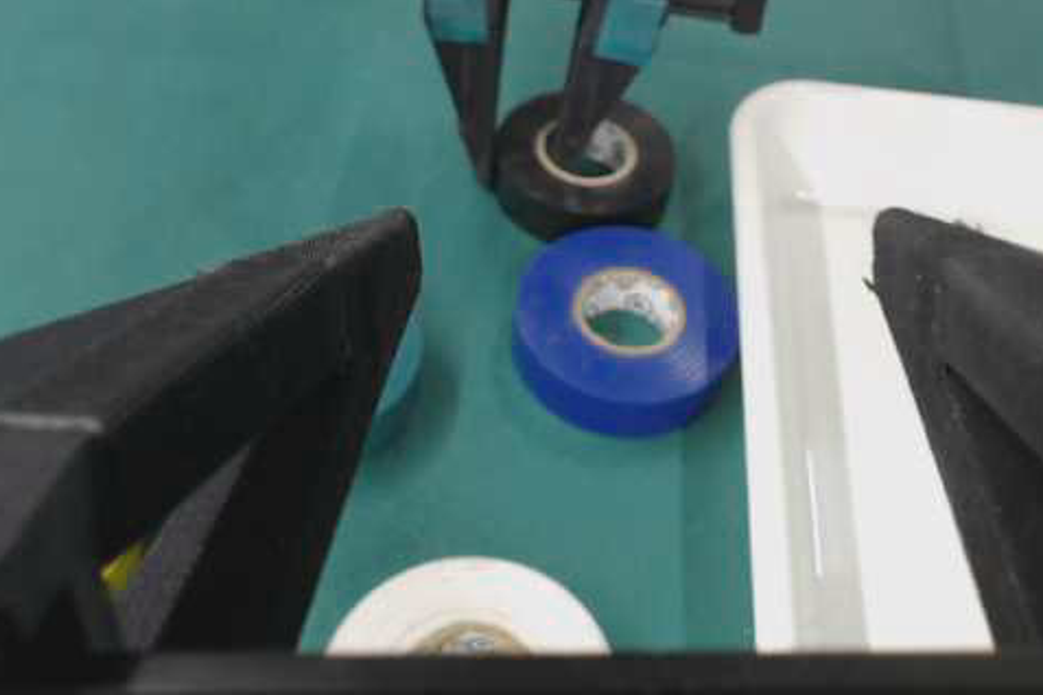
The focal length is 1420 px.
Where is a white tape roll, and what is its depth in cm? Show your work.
Position in the image: (460, 606)
Edge pixels: (357, 606), (582, 606)
Size in the image = 582 - 357 = 225 px
Actual size ≈ 5.8 cm
Depth = focal length * actual size / size in the image = 1420 * 5.8 / 225 = 36.6 cm
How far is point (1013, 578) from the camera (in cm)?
11.9
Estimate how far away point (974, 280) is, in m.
0.122
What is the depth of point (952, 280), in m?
0.128
